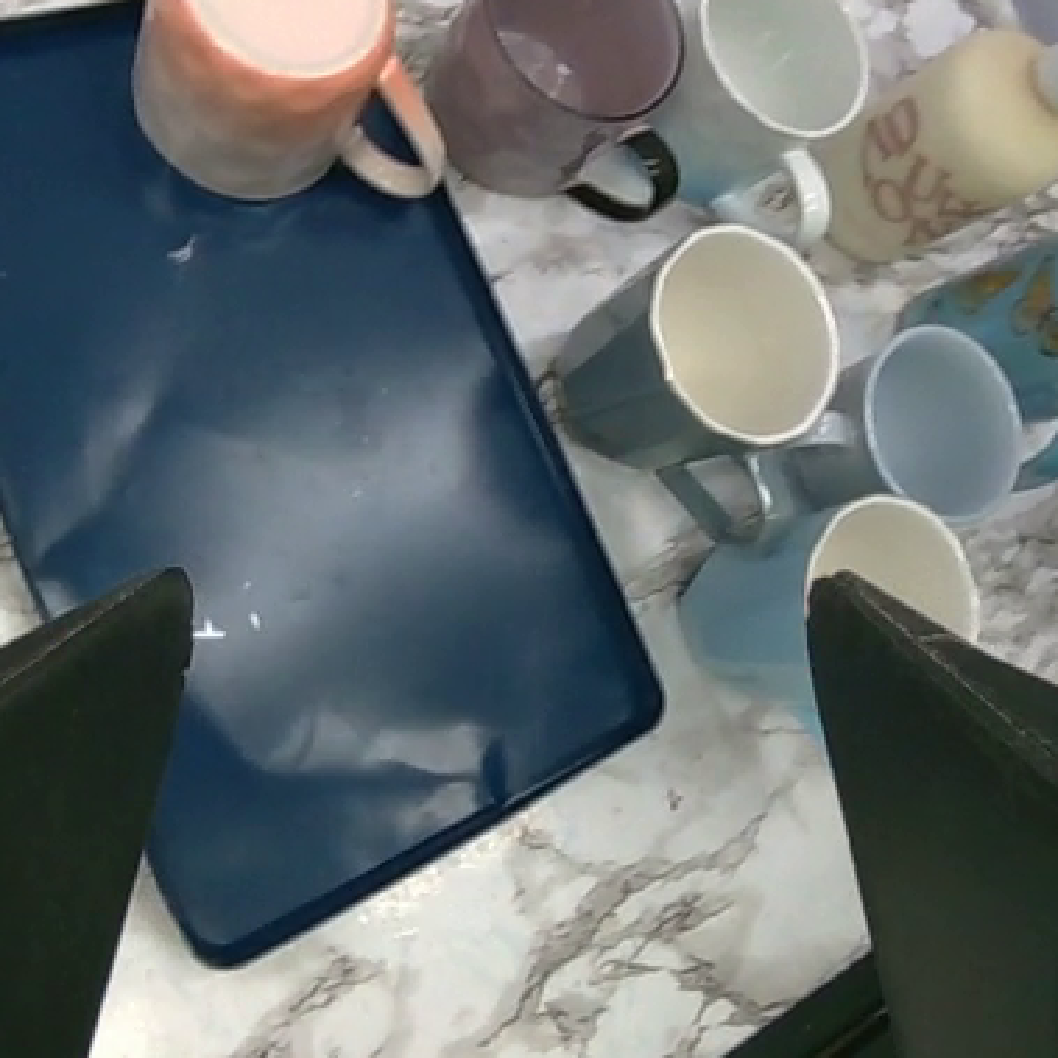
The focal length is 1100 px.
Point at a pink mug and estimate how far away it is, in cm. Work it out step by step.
Position in the image: (266, 37)
Edges: (137, 45), (391, 40)
Span in pixels = √((391 - 137)² + (45 - 40)²) = 254 px
Real span ≈ 9.1 cm
Depth = focal length · real span / span in pixels = 1100 · 9.1 / 254 = 39.4 cm
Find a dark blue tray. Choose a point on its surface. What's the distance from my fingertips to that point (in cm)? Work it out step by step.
Where the fingertips would meet: at (496, 595), depth ≈ 14.9 cm
Dark blue tray: at (266, 400), depth ≈ 44.0 cm
Ahead = object depth - fingertip depth = 44.0 - 14.9 = 29.1 cm
Right of the fingertips ≈ -10.5 cm
Down from the fingertips ≈ -4.1 cm
Straight-line distance = √(ahead² + right² + down²) = √(29.1² + (-10.5)² + (-4.1)²) = 31.2 cm
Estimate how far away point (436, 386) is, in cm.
47.0
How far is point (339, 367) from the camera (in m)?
0.46
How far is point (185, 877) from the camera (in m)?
0.40
